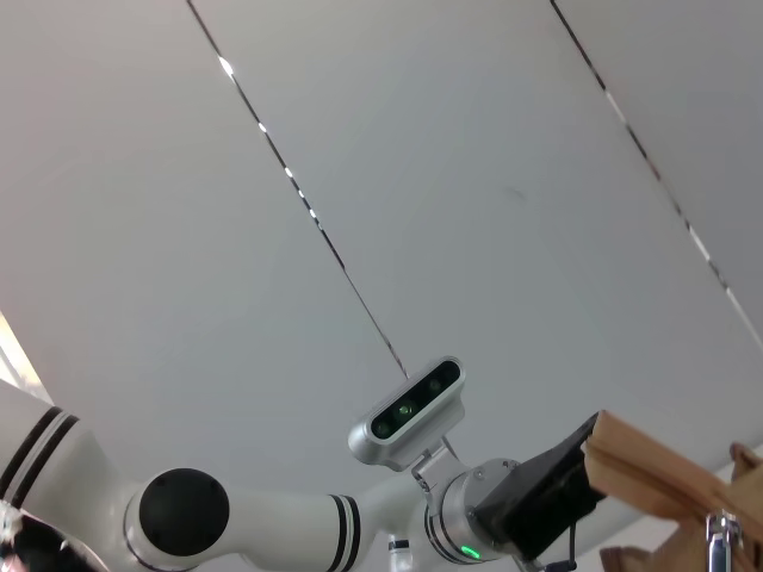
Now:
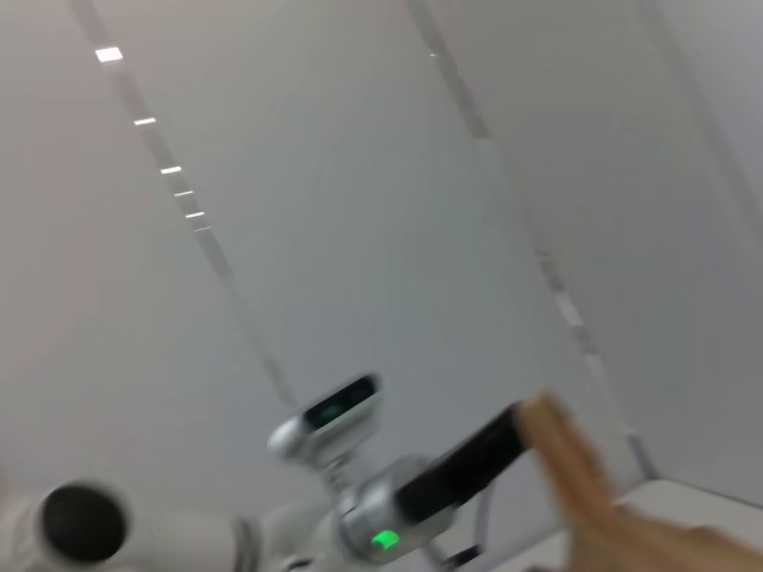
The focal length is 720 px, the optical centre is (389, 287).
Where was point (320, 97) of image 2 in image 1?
[389, 63]
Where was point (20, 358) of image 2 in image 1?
[134, 357]
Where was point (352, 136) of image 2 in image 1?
[426, 98]
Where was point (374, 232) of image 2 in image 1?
[461, 194]
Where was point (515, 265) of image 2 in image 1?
[617, 209]
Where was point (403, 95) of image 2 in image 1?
[475, 48]
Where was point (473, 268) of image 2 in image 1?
[571, 219]
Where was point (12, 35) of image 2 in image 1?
[88, 48]
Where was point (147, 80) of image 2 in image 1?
[219, 73]
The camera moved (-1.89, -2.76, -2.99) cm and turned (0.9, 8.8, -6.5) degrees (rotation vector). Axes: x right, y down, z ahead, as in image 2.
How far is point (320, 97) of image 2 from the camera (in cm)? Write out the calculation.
Match in image 1: (389, 63)
Lens distortion: small
Corrected for the turn = (389, 63) rotated by (-0.9, -8.8, 6.5) degrees = (303, 69)
Shift in y = 69 − 97 = -28 px
Pixels from centre = 69 − 287 = -218 px
Depth = (focal length × move down − pixels from centre × move ahead) / shift = (720 × (-2.76) − (-218) × (-2.99)) / (-28) = (-1987.2 − 651.82) / (-28) = -2639.02 / (-28) = 94.3 cm
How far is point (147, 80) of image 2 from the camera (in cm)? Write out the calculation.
Match in image 1: (219, 73)
Lens distortion: small
Corrected for the turn = (219, 73) rotated by (-0.9, -8.8, 6.5) degrees = (125, 50)
Shift in y = 50 − 80 = -30 px
Pixels from centre = 50 − 287 = -237 px
Depth = (focal length × move down − pixels from centre × move ahead) / shift = (720 × (-2.76) − (-237) × (-2.99)) / (-30) = (-1987.2 − 708.63) / (-30) = -2695.83 / (-30) = 89.9 cm
